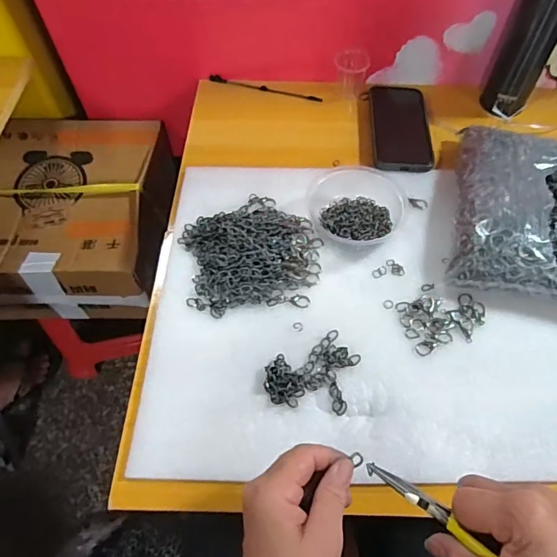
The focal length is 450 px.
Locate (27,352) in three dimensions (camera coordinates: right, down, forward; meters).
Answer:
(-0.586, 0.175, 1.070)

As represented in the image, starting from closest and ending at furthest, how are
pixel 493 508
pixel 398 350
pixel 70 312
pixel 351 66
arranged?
1. pixel 493 508
2. pixel 398 350
3. pixel 351 66
4. pixel 70 312

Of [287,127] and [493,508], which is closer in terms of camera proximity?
[493,508]

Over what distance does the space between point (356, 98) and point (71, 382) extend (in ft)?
2.825

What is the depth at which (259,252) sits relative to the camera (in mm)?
505

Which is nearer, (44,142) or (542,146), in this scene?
(542,146)

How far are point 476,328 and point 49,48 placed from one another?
0.764 m

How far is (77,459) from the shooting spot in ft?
3.137

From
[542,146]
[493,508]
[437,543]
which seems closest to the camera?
[493,508]

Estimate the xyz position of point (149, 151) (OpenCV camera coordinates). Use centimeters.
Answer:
(-21.5, -21.2, 76.2)

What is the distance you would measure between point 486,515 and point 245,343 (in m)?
0.269

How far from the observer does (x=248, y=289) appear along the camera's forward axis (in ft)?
1.622

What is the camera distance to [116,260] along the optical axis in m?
0.657

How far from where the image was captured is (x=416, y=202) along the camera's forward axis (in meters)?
0.562

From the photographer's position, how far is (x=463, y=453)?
41.2 cm

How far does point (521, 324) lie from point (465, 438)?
0.147 metres

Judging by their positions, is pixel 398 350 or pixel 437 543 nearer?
pixel 437 543

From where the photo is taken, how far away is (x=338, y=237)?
1.739 ft

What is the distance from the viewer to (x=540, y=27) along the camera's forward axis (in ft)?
1.887

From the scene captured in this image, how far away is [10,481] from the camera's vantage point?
3.115ft

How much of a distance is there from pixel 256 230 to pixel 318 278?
0.091 m

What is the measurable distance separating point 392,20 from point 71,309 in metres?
0.667

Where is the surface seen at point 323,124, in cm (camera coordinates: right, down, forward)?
(6.9, -23.3, 68.0)
